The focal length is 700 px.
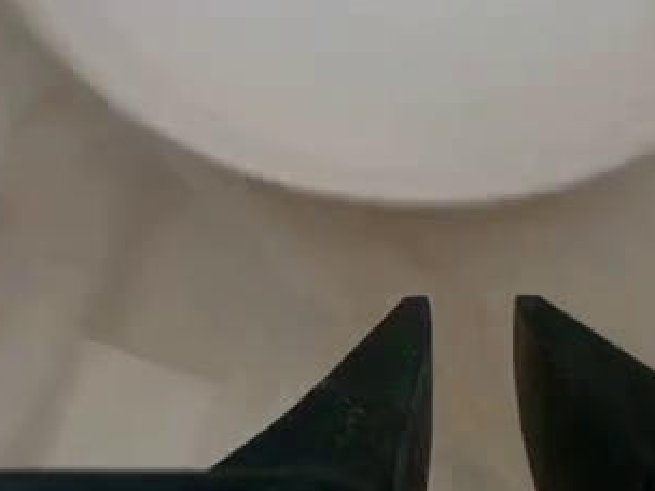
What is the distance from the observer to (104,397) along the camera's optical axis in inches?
8.74

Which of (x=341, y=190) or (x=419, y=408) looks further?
(x=341, y=190)

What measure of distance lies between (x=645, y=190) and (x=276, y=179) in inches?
3.97

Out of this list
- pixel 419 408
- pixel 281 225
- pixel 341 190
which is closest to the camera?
pixel 419 408

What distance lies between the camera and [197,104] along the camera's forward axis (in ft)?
0.53

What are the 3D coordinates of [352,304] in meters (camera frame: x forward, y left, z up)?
(0.215, -0.008, -0.018)

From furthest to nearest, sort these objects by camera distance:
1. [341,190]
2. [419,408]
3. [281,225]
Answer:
[281,225], [341,190], [419,408]

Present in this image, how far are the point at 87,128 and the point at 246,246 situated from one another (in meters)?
0.06

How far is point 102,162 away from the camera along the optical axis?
0.23m

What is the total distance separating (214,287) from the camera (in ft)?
0.72

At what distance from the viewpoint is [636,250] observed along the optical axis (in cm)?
18.4

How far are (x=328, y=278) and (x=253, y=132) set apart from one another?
6.8cm

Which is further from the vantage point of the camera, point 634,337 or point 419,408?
point 634,337

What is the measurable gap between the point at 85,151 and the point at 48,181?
0.047 feet

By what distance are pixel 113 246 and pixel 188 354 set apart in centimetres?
4.0

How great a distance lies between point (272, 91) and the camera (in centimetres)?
16.4

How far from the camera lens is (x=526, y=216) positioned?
193 mm

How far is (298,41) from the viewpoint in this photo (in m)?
0.17

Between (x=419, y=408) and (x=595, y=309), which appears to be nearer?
(x=419, y=408)

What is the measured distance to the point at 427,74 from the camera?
164mm

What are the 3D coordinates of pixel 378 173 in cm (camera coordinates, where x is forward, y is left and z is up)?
(15.8, -1.2, 1.6)

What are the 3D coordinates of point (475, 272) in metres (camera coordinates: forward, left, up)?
(0.201, -0.043, -0.008)
